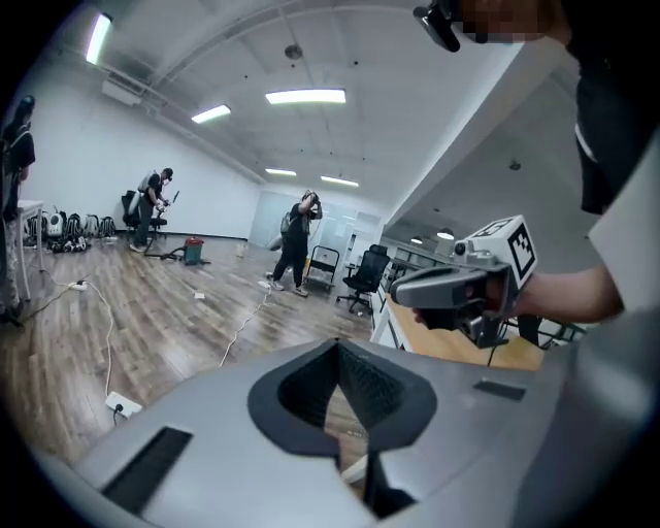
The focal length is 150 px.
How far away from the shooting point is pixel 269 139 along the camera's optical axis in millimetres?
3896

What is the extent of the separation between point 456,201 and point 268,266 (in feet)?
17.71

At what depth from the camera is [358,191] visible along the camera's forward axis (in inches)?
215.15

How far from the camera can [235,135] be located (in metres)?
3.69

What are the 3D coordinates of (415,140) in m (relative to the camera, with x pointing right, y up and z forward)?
(1.765, 2.595, 2.571)

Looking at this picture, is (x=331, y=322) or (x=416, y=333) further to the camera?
(x=331, y=322)

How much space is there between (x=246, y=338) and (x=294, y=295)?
1284 mm

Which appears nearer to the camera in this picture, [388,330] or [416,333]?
[416,333]

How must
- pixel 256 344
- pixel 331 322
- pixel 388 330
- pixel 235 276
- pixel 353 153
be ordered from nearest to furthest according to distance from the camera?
pixel 256 344 → pixel 388 330 → pixel 331 322 → pixel 235 276 → pixel 353 153

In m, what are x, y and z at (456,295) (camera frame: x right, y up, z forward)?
(0.128, -0.034, 0.133)

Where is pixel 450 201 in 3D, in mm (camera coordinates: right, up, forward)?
(3445, 1787, 3731)

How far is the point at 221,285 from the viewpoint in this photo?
194.3cm

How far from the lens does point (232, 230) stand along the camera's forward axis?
5.57 metres

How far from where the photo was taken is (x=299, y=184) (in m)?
5.75

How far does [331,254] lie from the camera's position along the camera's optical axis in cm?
312.2

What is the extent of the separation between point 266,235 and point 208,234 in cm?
219.3

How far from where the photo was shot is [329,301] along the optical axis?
8.719ft

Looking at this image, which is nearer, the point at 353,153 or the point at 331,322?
the point at 331,322

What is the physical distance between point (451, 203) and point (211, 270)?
6097 mm

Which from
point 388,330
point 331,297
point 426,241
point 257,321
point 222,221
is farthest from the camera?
point 426,241

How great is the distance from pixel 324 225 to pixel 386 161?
3043 mm

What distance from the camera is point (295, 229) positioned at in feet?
7.85

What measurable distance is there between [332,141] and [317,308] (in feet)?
13.72
